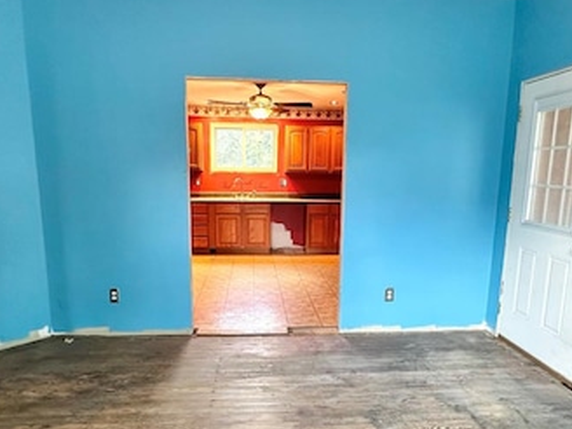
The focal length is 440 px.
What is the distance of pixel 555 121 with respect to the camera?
3009 millimetres

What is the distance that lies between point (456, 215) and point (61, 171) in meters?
3.09

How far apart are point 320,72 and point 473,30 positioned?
1203 millimetres

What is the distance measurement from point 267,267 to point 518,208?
11.7 feet

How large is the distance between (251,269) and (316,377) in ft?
10.9

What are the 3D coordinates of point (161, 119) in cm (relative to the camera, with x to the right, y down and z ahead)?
(-93, -68, 334)

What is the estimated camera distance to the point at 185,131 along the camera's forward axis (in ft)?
11.2

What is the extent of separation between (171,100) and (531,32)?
2.63 meters

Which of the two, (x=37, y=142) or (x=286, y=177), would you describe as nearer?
(x=37, y=142)

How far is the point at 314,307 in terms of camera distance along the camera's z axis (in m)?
4.30

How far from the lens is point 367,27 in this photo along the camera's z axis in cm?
341

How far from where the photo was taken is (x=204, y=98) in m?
6.92

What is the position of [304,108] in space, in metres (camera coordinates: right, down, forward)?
(0.30, -1.69, 7.46)

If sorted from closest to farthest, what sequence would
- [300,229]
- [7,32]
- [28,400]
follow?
1. [28,400]
2. [7,32]
3. [300,229]

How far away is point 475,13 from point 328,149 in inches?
165

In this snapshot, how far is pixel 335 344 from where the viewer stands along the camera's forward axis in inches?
133

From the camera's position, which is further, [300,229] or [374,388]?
[300,229]

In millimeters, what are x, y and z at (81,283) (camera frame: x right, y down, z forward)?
(-1612, 562, 3420)

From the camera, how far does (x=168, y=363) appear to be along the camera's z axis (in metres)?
2.98

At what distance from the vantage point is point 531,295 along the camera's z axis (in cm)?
314

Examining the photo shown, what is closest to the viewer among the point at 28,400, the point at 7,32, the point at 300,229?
the point at 28,400

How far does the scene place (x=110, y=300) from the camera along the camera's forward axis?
345cm

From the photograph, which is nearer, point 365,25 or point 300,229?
point 365,25
